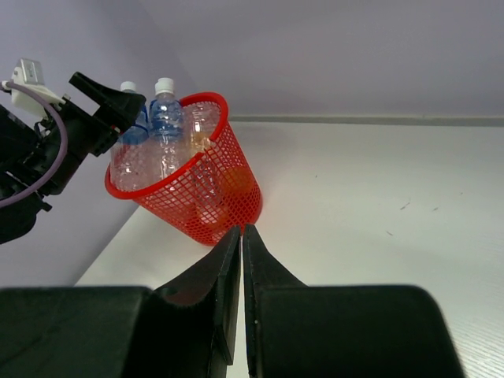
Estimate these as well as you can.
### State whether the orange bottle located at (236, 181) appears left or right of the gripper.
Left

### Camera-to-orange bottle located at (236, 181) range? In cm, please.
About 55.2 centimeters

